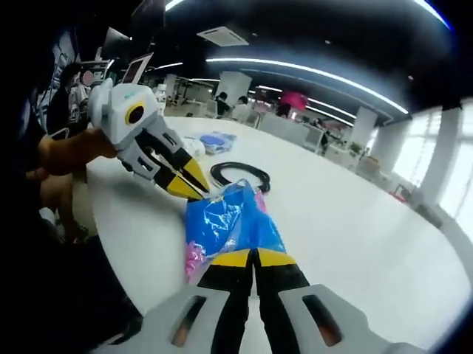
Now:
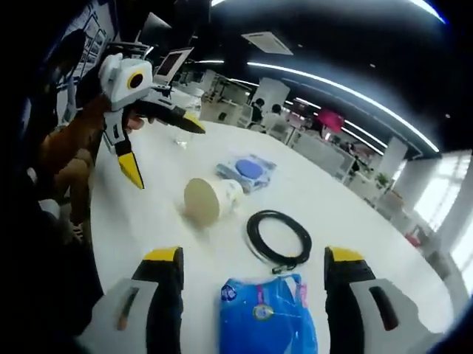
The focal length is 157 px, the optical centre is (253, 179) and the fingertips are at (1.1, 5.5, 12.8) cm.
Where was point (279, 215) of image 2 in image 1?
[240, 165]
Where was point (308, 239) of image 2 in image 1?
[267, 177]
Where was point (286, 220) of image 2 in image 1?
[247, 168]
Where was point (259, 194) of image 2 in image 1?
[221, 155]
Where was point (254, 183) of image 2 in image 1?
[216, 148]
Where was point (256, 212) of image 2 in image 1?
[218, 163]
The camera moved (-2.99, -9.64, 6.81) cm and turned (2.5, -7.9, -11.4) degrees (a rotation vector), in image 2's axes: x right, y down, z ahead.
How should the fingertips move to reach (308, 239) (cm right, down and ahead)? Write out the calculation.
In image 1: (267, 177)
Lens distortion: too large to triangulate
Estimated depth ≈ 28.2 cm
Right of the camera ≈ 10.9 cm
Down from the camera ≈ 11.9 cm
From the fingertips = (right, down, depth) − fingertips = (10.9, 11.9, 28.2) − (1.1, 5.5, 12.8) = (9.8, 6.4, 15.4) cm
Would the fingertips close on that exact spot? no
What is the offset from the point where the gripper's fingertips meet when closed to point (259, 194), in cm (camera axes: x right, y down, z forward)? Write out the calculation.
In image 1: (221, 155)
Lens distortion: small
Without the rotation = (221, 155) rotated by (-2.5, 7.9, 11.4) degrees = (248, 159)
Disparity in y = 159 − 194 = -35 px
Pixels from centre = 159 − 179 = -20 px
Depth = (focal length × move down − pixels from centre × move ahead) / disparity = (157 × (-9.64) − (-20) × 6.81) / (-35) = (-1513.48 − (-136.2)) / (-35) = -1377.28 / (-35) = 39.4 cm
Right of the camera = (x − centre x) × depth / focal length = (259 − 253) × 39.4 / 157 = 1.5 cm
Down from the camera = (y − centre y) × depth / focal length = (194 − 179) × 39.4 / 157 = 3.8 cm
From the fingertips = (right, down, depth) − fingertips = (1.5, 3.8, 39.4) − (1.1, 5.5, 12.8) = (0.4, -1.7, 26.6) cm
Would the fingertips close on that exact spot? no
